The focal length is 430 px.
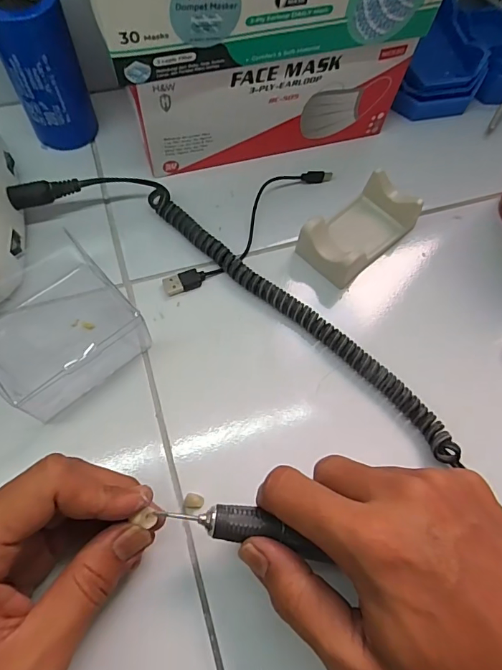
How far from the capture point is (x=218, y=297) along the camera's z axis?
1.005ft

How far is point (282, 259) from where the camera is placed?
32.1cm

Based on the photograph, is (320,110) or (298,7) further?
(320,110)

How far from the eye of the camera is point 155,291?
30.6 cm

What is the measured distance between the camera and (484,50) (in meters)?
0.366

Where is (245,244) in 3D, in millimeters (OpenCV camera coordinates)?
(-4, -67, 323)

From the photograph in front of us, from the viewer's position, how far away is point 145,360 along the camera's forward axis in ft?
0.938

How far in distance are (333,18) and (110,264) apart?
0.212 metres

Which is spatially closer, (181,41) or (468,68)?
(181,41)

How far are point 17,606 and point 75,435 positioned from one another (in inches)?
3.75

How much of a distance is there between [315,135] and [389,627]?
330 mm

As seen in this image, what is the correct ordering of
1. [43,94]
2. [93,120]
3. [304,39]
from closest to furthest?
[304,39] → [43,94] → [93,120]

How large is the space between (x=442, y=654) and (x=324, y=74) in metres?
0.332

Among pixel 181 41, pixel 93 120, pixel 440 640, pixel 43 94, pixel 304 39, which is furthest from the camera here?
pixel 93 120

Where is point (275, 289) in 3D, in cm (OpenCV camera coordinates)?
(1.7, -3.1, 29.8)

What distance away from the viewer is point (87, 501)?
0.189 m

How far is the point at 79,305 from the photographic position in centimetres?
29.9

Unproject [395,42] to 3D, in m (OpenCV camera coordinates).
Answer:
(0.100, -0.201, 0.298)

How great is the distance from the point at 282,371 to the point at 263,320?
0.126 feet

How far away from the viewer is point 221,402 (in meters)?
0.281

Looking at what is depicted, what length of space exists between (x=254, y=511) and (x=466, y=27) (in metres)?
0.439

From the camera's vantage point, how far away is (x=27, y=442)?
0.847 ft
